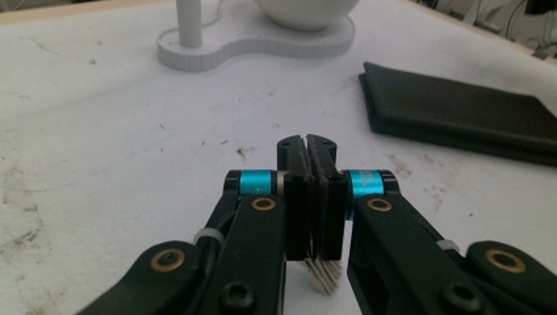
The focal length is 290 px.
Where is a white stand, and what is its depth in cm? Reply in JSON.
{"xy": [245, 33], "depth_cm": 29.1}
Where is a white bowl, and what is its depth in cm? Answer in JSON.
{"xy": [300, 15], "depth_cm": 29.0}
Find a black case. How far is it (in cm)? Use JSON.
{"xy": [438, 110], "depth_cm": 23.7}
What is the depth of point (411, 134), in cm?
22.9
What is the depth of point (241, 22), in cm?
30.8
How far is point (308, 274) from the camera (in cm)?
13.8
